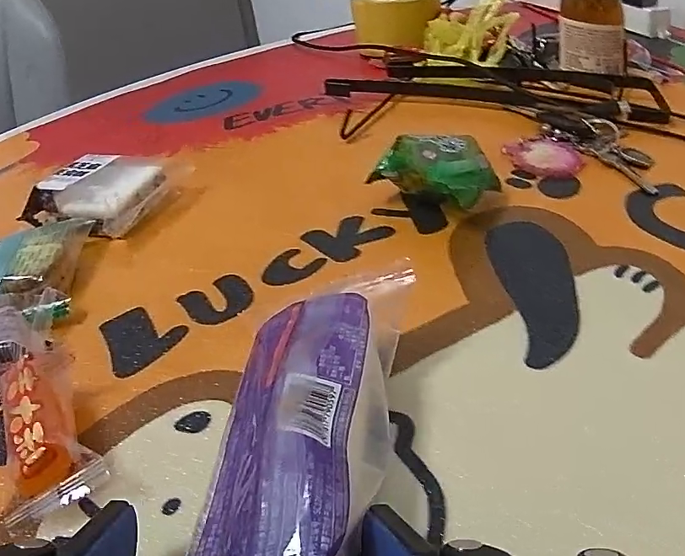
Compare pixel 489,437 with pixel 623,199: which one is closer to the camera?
Pixel 489,437 is the nearer one.
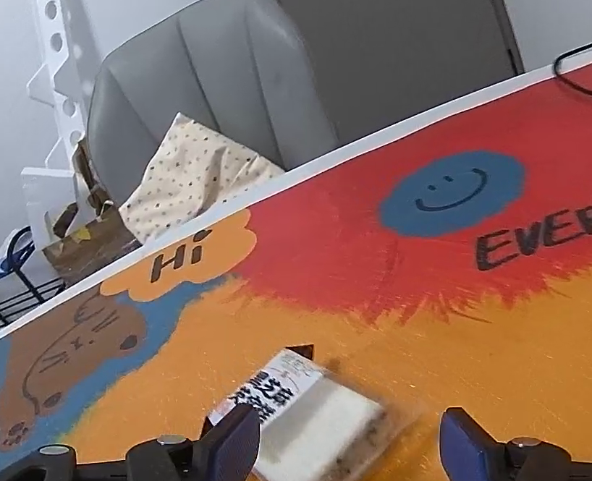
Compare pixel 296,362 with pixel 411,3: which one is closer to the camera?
Pixel 296,362 is the nearer one.
